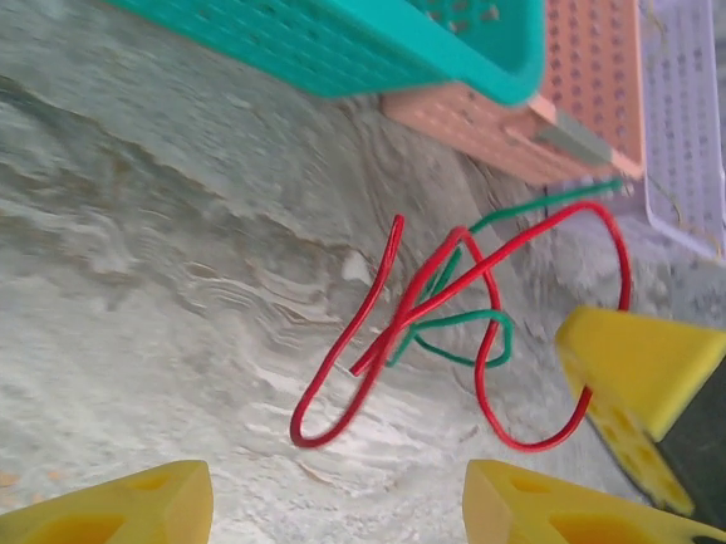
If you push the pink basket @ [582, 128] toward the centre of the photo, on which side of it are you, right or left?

right

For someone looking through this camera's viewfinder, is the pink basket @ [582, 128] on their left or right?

right

